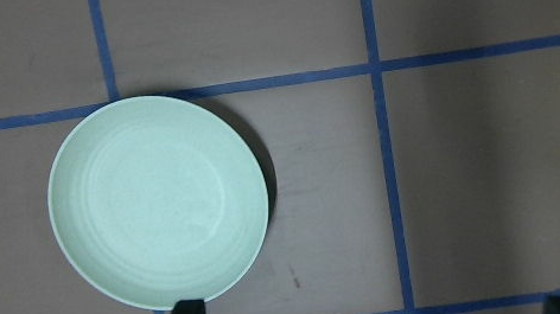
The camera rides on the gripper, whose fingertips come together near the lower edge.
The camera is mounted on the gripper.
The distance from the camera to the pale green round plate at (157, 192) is 0.520 metres.
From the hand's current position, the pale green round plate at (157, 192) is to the left.
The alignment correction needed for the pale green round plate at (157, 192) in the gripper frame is 0.177 metres to the left and 0.057 metres down.
